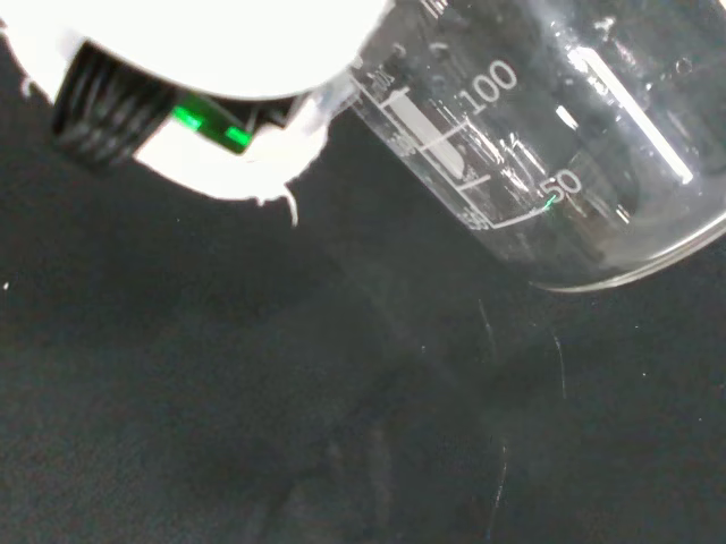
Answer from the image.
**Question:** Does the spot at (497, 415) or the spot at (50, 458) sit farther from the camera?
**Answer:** the spot at (497, 415)

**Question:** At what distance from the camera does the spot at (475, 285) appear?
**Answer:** 28.8 centimeters

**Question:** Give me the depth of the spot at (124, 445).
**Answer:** 24.4 centimeters

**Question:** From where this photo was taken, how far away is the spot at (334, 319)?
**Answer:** 26.8 centimeters

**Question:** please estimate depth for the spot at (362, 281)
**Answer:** 27.1 centimeters

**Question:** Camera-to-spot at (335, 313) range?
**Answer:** 26.8 centimeters

